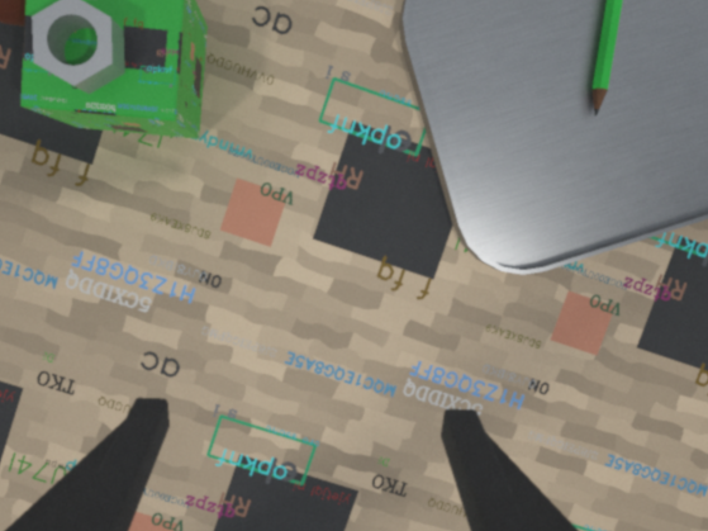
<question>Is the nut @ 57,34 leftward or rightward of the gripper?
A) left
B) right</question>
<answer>A</answer>
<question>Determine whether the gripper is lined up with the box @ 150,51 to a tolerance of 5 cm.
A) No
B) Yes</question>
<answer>A</answer>
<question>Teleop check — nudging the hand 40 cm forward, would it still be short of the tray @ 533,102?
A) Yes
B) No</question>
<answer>B</answer>
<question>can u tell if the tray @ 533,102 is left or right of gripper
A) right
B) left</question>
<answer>A</answer>
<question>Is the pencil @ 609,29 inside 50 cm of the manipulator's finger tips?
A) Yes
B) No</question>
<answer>A</answer>
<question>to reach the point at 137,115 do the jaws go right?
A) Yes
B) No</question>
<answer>B</answer>
